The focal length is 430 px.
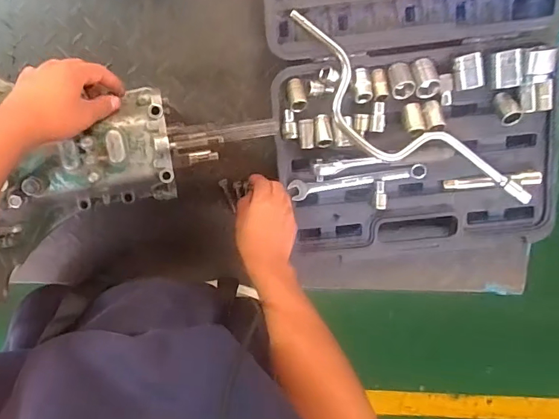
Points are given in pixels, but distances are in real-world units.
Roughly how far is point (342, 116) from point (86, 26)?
1.249ft

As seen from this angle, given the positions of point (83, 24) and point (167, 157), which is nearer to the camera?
point (167, 157)

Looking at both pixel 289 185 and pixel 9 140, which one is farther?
pixel 289 185

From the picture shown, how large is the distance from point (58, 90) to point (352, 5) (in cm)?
41.2

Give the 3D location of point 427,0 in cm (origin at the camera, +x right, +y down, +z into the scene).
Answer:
(19.9, -28.7, 63.5)

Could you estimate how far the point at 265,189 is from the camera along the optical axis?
57.3cm

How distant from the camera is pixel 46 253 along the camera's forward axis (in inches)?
24.73

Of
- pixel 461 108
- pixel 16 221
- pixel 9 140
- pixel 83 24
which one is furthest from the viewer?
pixel 461 108

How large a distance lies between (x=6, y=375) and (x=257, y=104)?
462mm

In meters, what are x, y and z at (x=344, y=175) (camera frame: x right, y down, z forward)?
(0.090, -0.049, 0.641)

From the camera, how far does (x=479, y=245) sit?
0.702m

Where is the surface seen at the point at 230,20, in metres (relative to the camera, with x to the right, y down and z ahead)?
(-0.072, -0.269, 0.619)

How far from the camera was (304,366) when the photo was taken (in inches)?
17.18

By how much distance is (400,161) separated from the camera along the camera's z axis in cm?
63.8

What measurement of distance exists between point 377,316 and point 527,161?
1000 mm

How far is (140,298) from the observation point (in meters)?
0.475

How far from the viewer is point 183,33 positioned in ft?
2.022

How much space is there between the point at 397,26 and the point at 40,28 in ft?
1.650

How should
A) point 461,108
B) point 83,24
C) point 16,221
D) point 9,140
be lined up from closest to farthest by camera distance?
1. point 9,140
2. point 16,221
3. point 83,24
4. point 461,108

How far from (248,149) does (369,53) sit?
21.1cm

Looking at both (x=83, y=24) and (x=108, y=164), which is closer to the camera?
(x=108, y=164)

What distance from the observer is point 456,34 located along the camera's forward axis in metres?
0.640

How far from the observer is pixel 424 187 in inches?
26.46
